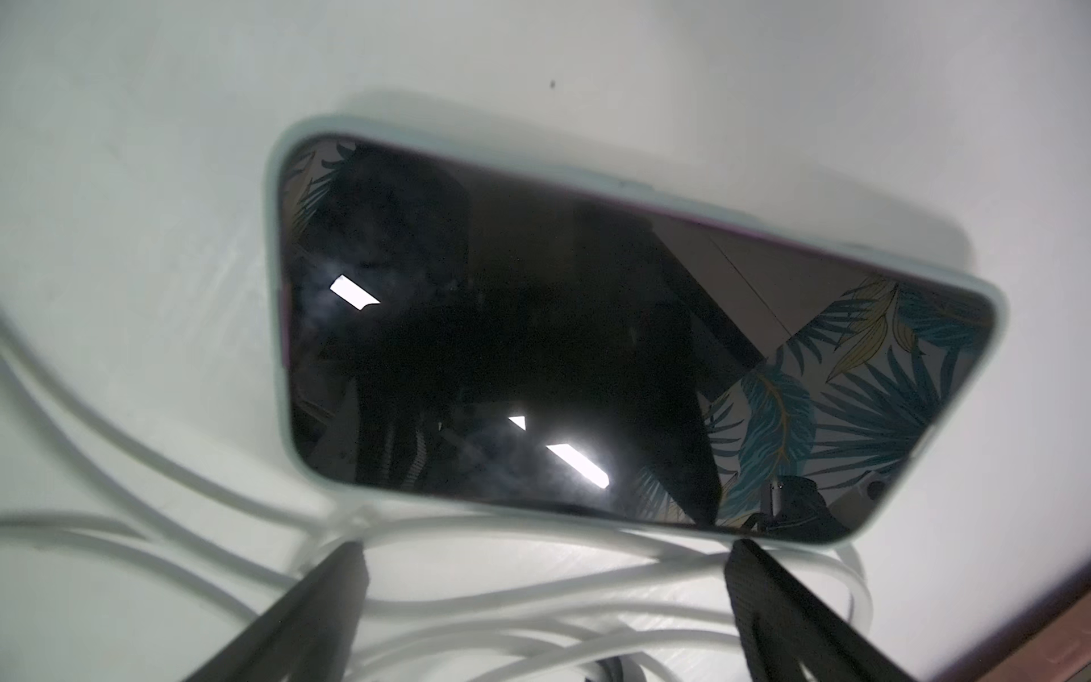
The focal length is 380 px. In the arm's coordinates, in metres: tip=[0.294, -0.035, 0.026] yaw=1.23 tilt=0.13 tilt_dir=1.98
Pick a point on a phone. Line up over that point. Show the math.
Phone: pixel (558, 339)
Where the gripper would land: (542, 528)
Gap right in the image ≈ 0.004 m
Gap up in the image ≈ 0.051 m
Image right, in the arm's axes = (cos(yaw), sin(yaw)) = (cos(1.23), sin(1.23)) = (0.334, 0.942)
Image up, in the arm's axes = (-sin(yaw), cos(yaw)) = (-0.942, 0.334)
Move = gap right × image right + gap up × image up = 0.004 × (0.334, 0.942) + 0.051 × (-0.942, 0.334) = (-0.047, 0.021) m
Target = tip + move = (0.294, -0.035) + (-0.047, 0.021) = (0.247, -0.014) m
Distance to move = √((-0.047)² + 0.021²) = 0.051 m
Lined up already (within 0.02 m)? 0.051 ≥ 0.02, so no
